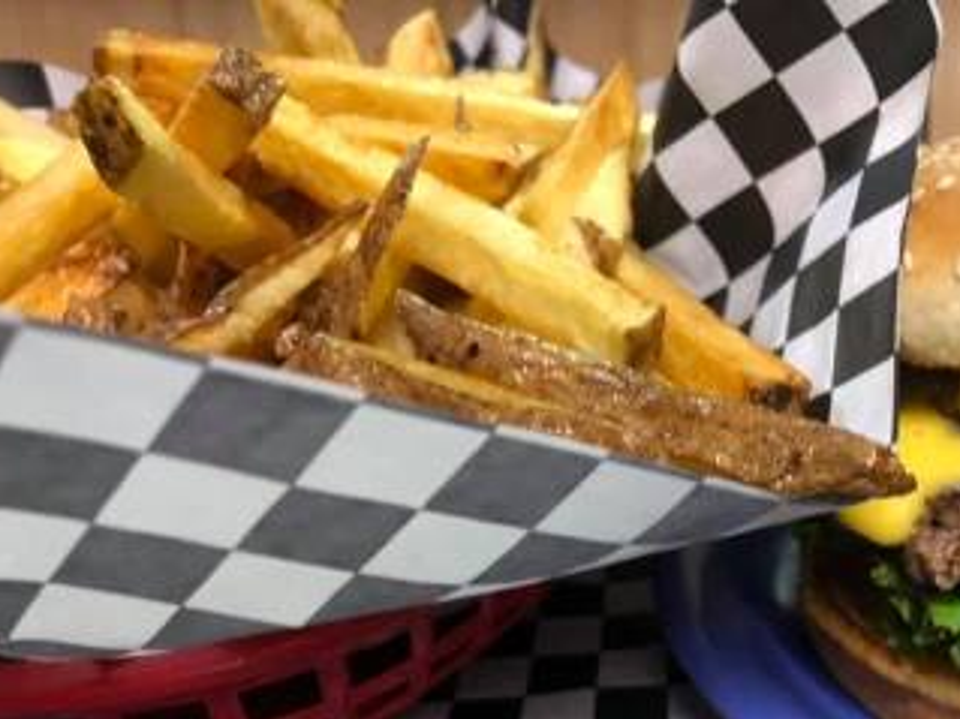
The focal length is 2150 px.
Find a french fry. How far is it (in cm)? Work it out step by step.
Pixel: (660, 413)
Endpoints: (407, 329), (901, 491)
Apparent span = sqrt((901 - 407)**2 + (491 - 329)**2) = 520 px
Physical span ~ 8.4 cm
Distance = focal length * physical span / apparent span = 2150 * 8.4 / 520 = 34.7 cm
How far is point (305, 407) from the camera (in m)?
0.314
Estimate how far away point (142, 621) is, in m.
0.343
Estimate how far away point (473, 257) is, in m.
0.368
